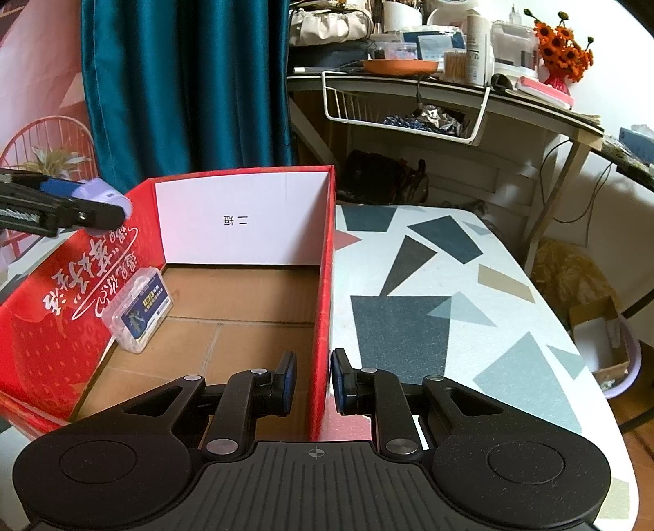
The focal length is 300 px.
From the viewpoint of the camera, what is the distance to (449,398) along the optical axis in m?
0.073

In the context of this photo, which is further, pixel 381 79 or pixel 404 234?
pixel 381 79

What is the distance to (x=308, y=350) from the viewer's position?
267mm

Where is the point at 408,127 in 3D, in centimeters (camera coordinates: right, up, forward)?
(19.3, 31.7, 53.5)

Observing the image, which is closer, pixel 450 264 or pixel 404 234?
pixel 450 264

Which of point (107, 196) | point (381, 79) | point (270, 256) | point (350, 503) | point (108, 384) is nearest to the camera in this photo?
point (350, 503)

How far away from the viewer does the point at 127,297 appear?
0.822 feet

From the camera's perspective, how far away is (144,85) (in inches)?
15.75

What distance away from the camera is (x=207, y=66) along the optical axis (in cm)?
43.6

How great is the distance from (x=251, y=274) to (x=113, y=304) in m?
0.167

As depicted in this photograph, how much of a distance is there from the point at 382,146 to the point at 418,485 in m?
1.211

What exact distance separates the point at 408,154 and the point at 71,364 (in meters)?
1.162

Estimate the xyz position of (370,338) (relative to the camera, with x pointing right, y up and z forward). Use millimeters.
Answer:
(56, -50, 290)

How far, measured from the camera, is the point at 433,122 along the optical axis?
0.544 metres

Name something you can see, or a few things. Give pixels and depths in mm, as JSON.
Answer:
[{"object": "blue label", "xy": [139, 311], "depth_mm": 260}, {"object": "cluttered desk", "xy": [450, 86], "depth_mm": 425}, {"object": "patterned tabletop", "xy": [429, 294], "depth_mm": 339}, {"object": "case", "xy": [104, 196], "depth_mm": 193}, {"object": "blue curtain", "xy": [184, 82], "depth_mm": 453}]

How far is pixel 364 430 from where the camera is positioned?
0.196 meters

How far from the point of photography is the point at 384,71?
47.7 cm

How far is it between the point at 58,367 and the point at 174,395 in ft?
0.657
